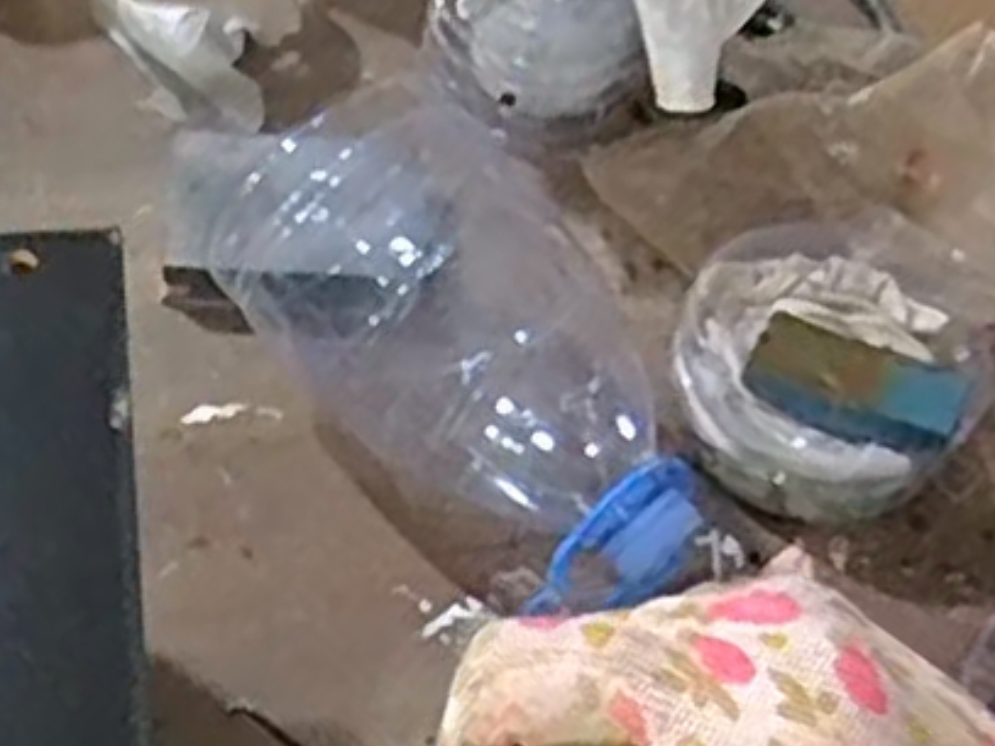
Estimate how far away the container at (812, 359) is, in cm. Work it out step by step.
Endpoints: (671, 375), (990, 375)
Real size ≈ 11.3 cm
Size in pixels = 990 - 671 = 319 px
Focal length ≈ 1530 px
Depth = focal length * real size / size in pixels = 1530 * 11.3 / 319 = 54.2 cm
